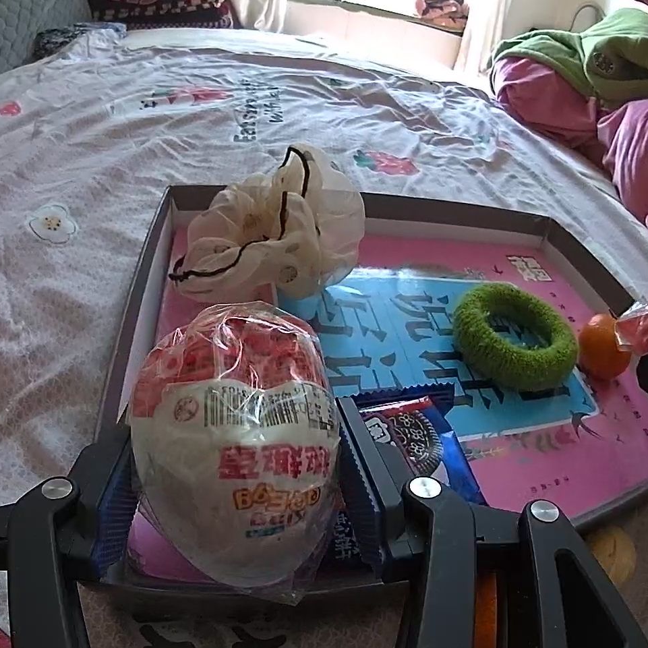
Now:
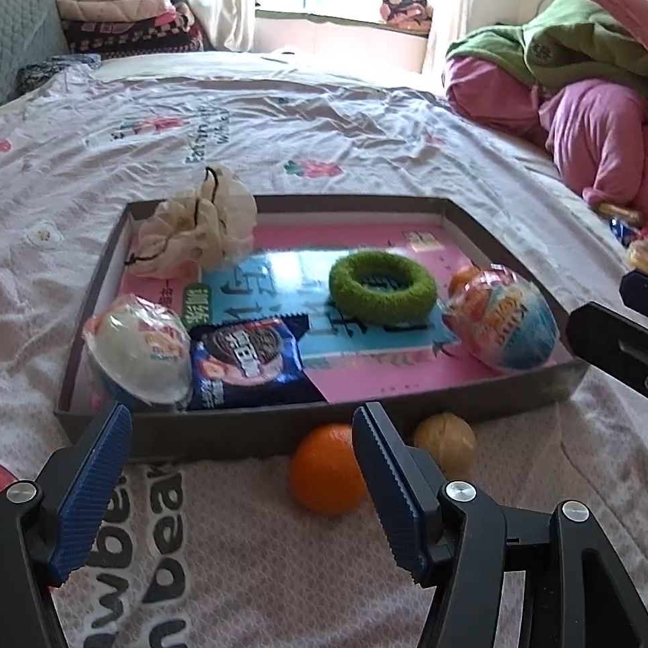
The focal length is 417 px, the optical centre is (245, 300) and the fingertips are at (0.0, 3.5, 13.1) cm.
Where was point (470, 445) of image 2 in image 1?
[633, 565]
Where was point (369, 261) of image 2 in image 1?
[494, 297]
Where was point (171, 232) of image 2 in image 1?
[242, 237]
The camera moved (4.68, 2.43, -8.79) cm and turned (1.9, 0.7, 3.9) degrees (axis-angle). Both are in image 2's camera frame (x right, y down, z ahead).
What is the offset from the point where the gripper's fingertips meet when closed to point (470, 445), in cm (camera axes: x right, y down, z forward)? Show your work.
Match in image 1: (633, 565)
Lens distortion: too large to triangulate
Depth: about 16.4 cm
Right of the camera: about 10.4 cm
Down from the camera: about 6.7 cm
From the fingertips = (right, down, depth) - fingertips = (10.4, 6.7, 16.4) - (0.0, 3.5, 13.1) = (10.4, 3.2, 3.3) cm
Between the fingers? no
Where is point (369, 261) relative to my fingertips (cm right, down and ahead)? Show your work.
Match in image 1: (494, 297)
Lens distortion: too large to triangulate
Depth: about 28.9 cm
Right of the camera: about 8.8 cm
Down from the camera: about -2.8 cm
From the fingertips = (right, down, depth) - fingertips = (8.8, -2.8, 28.9) - (0.0, 3.5, 13.1) = (8.8, -6.3, 15.8) cm
Between the fingers? no
